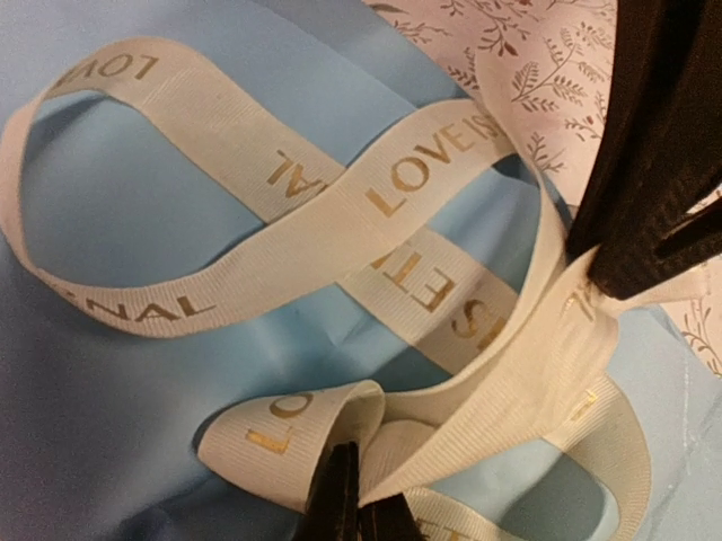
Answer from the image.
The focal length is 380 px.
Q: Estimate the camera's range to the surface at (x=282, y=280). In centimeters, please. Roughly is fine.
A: About 9 centimeters.
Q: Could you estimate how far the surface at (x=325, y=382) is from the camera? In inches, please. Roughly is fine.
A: About 4 inches.
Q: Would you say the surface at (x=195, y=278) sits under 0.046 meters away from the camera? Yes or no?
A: No.
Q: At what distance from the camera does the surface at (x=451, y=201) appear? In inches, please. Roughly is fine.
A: About 4 inches.
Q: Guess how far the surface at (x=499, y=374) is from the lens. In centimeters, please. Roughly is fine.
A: About 7 centimeters.
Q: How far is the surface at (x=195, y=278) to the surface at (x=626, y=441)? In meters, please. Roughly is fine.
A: About 0.12 meters.
